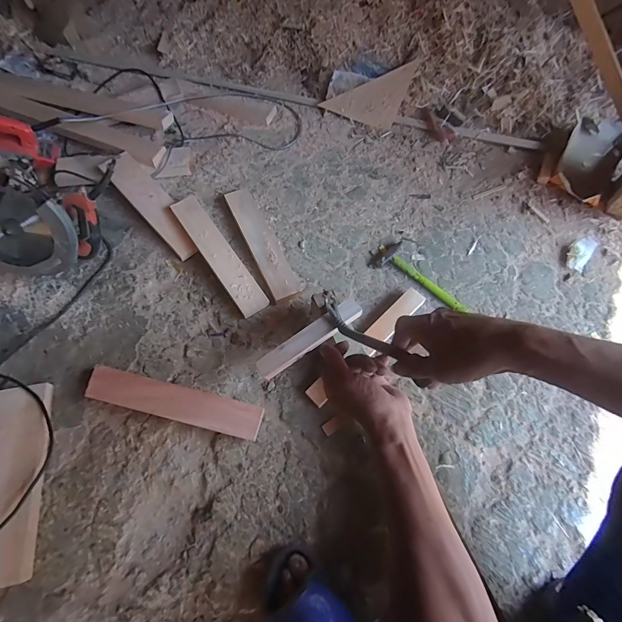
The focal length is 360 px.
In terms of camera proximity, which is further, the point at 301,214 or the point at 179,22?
the point at 179,22

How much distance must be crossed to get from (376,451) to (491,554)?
43.5cm

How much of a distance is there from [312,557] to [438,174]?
36.97 inches

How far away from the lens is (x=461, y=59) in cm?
101.9

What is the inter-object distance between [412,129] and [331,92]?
0.265 meters

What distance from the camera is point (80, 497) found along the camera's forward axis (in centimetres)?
64.4

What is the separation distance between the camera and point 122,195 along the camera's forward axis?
0.887 meters

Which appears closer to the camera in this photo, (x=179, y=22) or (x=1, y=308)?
(x=1, y=308)

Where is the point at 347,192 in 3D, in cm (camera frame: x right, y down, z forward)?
(9.7, -31.7, 95.3)

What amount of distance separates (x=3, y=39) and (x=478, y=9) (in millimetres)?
1484

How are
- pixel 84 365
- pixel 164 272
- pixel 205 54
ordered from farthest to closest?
pixel 205 54
pixel 164 272
pixel 84 365

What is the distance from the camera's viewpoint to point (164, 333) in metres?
0.781

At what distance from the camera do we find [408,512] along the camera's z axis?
352mm

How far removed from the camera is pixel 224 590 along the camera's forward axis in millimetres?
600

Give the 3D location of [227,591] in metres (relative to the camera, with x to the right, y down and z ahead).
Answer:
(-0.141, 0.473, 0.599)

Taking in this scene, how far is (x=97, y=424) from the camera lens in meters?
0.705

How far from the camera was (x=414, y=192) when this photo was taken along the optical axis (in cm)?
96.1

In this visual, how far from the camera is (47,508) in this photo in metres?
0.633

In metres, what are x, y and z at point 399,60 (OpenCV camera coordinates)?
(0.261, -0.737, 1.048)

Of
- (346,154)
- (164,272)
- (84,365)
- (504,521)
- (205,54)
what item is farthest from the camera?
(205,54)

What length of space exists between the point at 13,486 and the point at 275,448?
46.0 centimetres

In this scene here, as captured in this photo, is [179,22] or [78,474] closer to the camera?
[78,474]

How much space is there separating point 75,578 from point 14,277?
0.649 m
